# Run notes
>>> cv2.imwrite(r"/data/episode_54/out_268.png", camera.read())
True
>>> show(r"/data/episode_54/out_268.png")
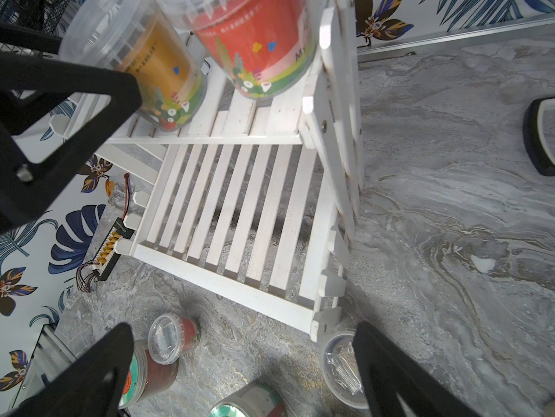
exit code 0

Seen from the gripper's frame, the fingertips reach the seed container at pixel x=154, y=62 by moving 5.6 centimetres to the left, 9.6 centimetres up and 9.8 centimetres forward.
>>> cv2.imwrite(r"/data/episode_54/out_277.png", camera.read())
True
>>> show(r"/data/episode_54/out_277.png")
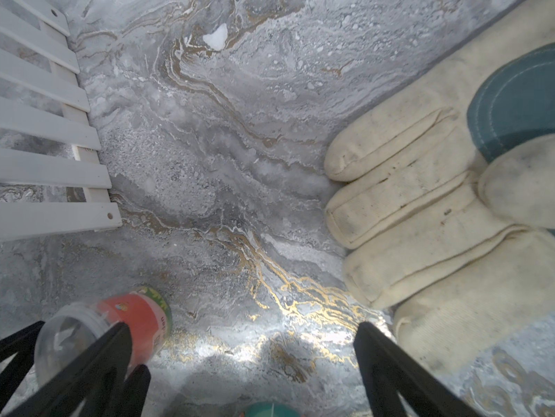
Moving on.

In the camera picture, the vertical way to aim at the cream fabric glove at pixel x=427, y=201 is up.
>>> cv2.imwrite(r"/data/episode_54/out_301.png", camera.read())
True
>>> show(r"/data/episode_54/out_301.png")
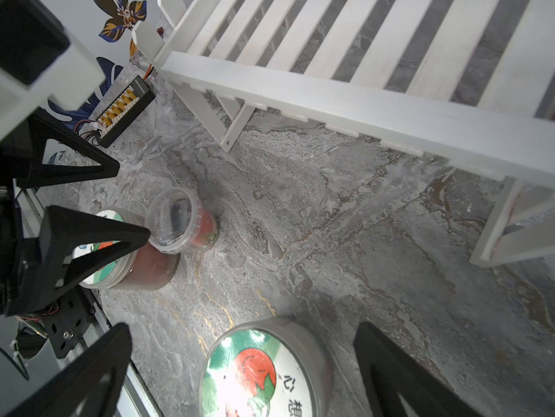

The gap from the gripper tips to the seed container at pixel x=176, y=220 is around 17.9 centimetres.
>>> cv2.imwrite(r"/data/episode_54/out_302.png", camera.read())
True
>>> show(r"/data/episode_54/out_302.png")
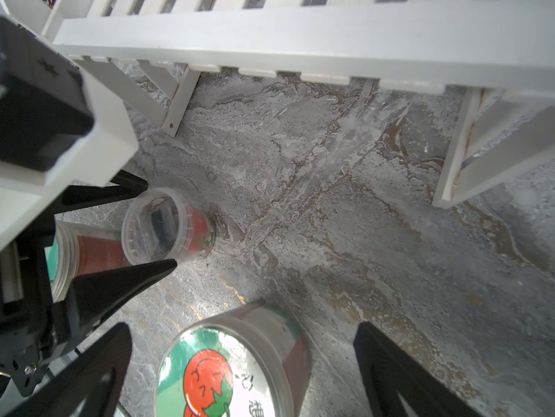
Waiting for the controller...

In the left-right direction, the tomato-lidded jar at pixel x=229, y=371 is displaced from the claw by 0.9 centimetres to the left.
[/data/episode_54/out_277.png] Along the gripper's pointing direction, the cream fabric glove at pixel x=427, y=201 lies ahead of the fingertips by 6.3 centimetres.
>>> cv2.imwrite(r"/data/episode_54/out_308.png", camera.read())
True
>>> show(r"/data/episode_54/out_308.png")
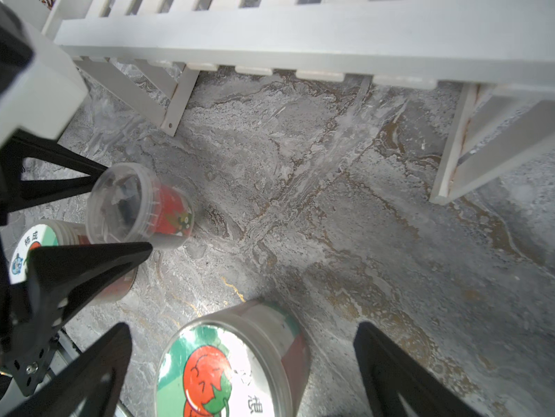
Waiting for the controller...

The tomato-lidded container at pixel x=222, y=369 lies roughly 5.3 centimetres from the fingertips.
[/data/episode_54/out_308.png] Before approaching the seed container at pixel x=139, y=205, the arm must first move 8.5 centimetres to the left and 0.4 centimetres up.
